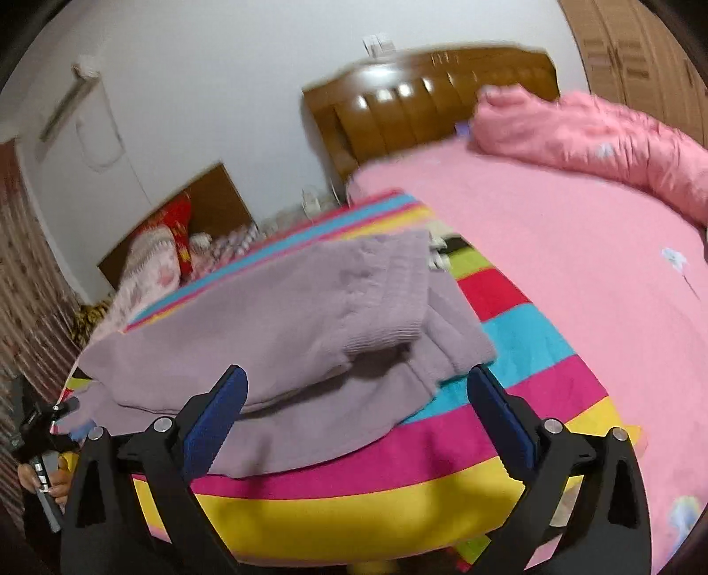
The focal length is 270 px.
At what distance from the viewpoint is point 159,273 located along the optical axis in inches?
44.88

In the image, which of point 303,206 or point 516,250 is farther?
point 303,206

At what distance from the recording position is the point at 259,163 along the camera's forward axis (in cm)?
145.5

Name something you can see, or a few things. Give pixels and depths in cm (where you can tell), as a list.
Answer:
- pink quilt [598, 137]
- pants [283, 327]
- pink bedsheet [553, 248]: 36.6 cm
- ribbed cuff [390, 301]
- wooden headboard [421, 106]: 121.8 cm

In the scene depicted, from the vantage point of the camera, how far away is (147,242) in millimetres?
1237

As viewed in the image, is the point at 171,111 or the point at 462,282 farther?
the point at 171,111

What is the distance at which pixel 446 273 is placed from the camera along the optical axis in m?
0.268

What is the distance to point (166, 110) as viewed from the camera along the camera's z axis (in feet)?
3.708

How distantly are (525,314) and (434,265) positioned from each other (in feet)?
0.359

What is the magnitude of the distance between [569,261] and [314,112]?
1.421 meters

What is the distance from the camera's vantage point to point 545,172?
0.605 metres

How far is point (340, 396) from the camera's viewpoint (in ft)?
0.622

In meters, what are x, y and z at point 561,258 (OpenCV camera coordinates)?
(0.327, -0.056, 0.342)

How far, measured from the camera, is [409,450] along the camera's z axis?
0.152 metres

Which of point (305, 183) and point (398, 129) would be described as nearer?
point (398, 129)

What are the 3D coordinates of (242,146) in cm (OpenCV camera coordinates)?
(-67.9, -88.4, 137.5)

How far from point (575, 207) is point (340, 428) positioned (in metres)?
0.617

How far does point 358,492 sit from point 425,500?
0.042m
